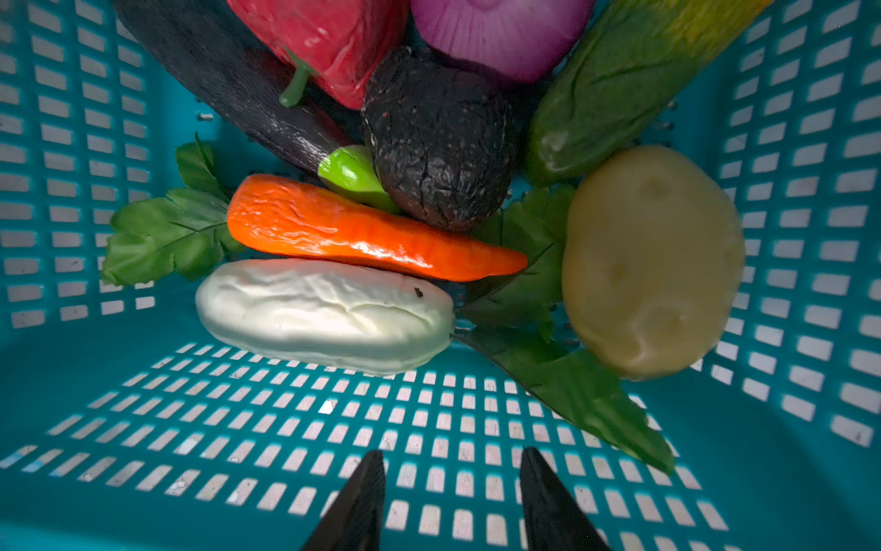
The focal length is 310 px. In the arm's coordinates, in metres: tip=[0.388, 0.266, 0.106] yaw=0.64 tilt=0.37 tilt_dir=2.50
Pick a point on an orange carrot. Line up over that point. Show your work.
Orange carrot: at (371, 233)
Where the gripper would land: (460, 364)
Offset right in the image ≈ -0.038 m
Offset up in the image ≈ 0.068 m
Image right, in the arm's axes = (cos(yaw), sin(yaw)) = (cos(0.64), sin(0.64)) = (0.802, 0.597)
Image up, in the arm's axes = (-sin(yaw), cos(yaw)) = (-0.597, 0.802)
Move = offset right × image right + offset up × image up = -0.038 × (0.802, 0.597) + 0.068 × (-0.597, 0.802) = (-0.071, 0.032) m
New position = tip + move = (0.388, 0.266) + (-0.071, 0.032) = (0.317, 0.298) m
Distance to move = √((-0.071)² + 0.032²) = 0.078 m
Lined up to begin with (within 0.02 m)? 0.078 ≥ 0.02, so no
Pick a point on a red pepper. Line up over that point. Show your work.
Red pepper: at (329, 38)
Where the gripper would land: (460, 364)
Offset right in the image ≈ -0.046 m
Offset up in the image ≈ 0.133 m
Image right, in the arm's axes = (cos(yaw), sin(yaw)) = (cos(0.64), sin(0.64)) = (0.802, 0.597)
Image up, in the arm's axes = (-sin(yaw), cos(yaw)) = (-0.597, 0.802)
Move = offset right × image right + offset up × image up = -0.046 × (0.802, 0.597) + 0.133 × (-0.597, 0.802) = (-0.116, 0.079) m
New position = tip + move = (0.388, 0.266) + (-0.116, 0.079) = (0.272, 0.345) m
Distance to move = √((-0.116)² + 0.079²) = 0.140 m
Lined up to begin with (within 0.02 m)? 0.140 ≥ 0.02, so no
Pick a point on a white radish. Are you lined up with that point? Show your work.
White radish: at (324, 315)
Where the gripper would land: (460, 364)
Offset right in the image ≈ -0.056 m
Offset up in the image ≈ 0.035 m
Image right, in the arm's axes = (cos(yaw), sin(yaw)) = (cos(0.64), sin(0.64)) = (0.802, 0.597)
Image up, in the arm's axes = (-sin(yaw), cos(yaw)) = (-0.597, 0.802)
Move = offset right × image right + offset up × image up = -0.056 × (0.802, 0.597) + 0.035 × (-0.597, 0.802) = (-0.066, -0.005) m
New position = tip + move = (0.388, 0.266) + (-0.066, -0.005) = (0.322, 0.261) m
Distance to move = √((-0.066)² + (-0.005)²) = 0.066 m
Lined up (within 0.02 m)? 0.066 ≥ 0.02, so no
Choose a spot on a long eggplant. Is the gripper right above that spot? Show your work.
Long eggplant: at (228, 71)
Where the gripper would land: (460, 364)
Offset right in the image ≈ -0.098 m
Offset up in the image ≈ 0.133 m
Image right, in the arm's axes = (cos(yaw), sin(yaw)) = (cos(0.64), sin(0.64)) = (0.802, 0.597)
Image up, in the arm's axes = (-sin(yaw), cos(yaw)) = (-0.597, 0.802)
Move = offset right × image right + offset up × image up = -0.098 × (0.802, 0.597) + 0.133 × (-0.597, 0.802) = (-0.158, 0.048) m
New position = tip + move = (0.388, 0.266) + (-0.158, 0.048) = (0.230, 0.314) m
Distance to move = √((-0.158)² + 0.048²) = 0.165 m
Lined up (within 0.02 m)? 0.165 ≥ 0.02, so no
